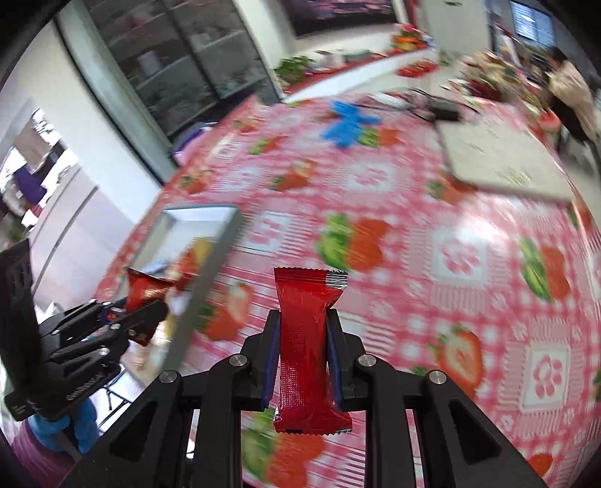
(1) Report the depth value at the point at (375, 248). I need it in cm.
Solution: About 24.7 centimetres
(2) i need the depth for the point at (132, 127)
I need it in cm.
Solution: About 79.9 centimetres
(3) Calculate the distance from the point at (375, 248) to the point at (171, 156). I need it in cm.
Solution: About 128.2 centimetres
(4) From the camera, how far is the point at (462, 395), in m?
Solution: About 0.052 metres
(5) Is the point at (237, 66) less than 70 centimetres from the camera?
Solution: No
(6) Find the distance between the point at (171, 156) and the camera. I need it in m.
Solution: About 1.067 metres
